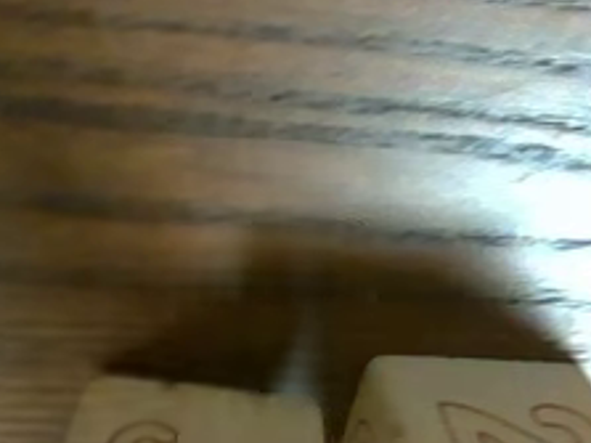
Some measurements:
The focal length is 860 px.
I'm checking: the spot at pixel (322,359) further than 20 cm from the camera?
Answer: no
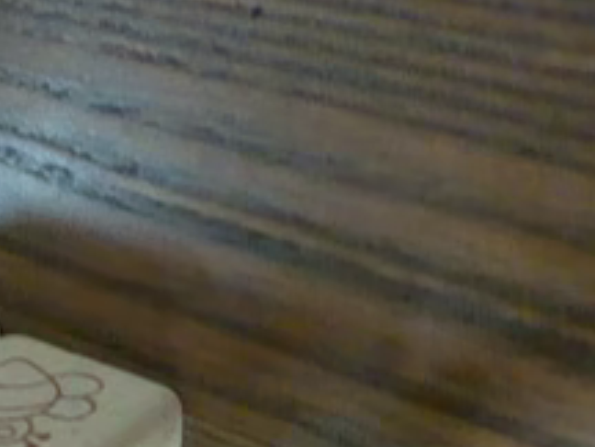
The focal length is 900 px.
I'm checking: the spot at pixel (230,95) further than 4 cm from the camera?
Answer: yes
